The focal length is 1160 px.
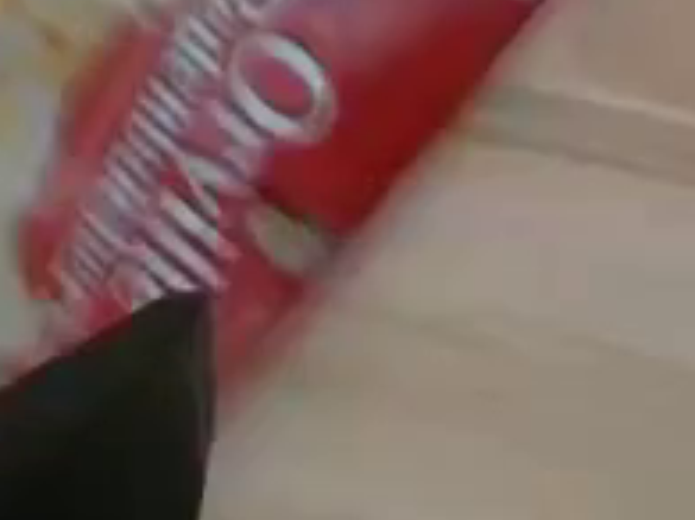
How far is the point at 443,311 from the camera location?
0.166 metres

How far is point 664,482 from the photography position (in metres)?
0.163

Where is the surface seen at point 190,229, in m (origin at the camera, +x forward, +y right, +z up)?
(0.172, -0.023, 0.005)

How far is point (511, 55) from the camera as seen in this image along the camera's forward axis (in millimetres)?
161

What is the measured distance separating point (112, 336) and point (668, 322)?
91mm

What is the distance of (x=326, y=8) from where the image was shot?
16.5 cm

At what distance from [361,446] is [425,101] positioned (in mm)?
51

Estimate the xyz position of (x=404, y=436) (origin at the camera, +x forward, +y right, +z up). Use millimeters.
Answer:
(169, 9, -25)

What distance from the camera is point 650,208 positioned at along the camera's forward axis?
160 mm

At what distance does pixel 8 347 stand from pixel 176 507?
0.089m

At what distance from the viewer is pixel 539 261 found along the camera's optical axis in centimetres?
16.3

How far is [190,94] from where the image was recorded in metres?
0.169

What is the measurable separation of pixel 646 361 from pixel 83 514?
0.337 ft

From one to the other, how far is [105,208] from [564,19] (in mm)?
73

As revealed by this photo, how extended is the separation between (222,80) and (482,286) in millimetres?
48

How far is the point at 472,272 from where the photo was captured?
0.165 metres

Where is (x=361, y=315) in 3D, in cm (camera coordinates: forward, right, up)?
(16.8, 0.2, -0.8)

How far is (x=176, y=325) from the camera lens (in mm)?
99
